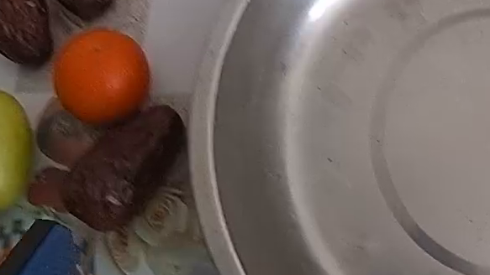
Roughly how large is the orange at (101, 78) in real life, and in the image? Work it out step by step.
Physical span ≈ 3.8 cm
Opposite edges: (101, 28), (101, 124)
Span in the image = 124 − 28 = 96 px
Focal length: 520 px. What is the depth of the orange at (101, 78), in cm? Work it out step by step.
Distance = focal length × physical span ÷ span in the image = 520 × 3.8 ÷ 96 = 20.6 cm
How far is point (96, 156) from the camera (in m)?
0.174
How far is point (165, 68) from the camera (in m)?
0.218
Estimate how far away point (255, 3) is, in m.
0.191
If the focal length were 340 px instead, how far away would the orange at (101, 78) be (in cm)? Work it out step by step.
Distance = focal length × physical span ÷ span in the image = 340 × 3.8 ÷ 96 = 13.5 cm
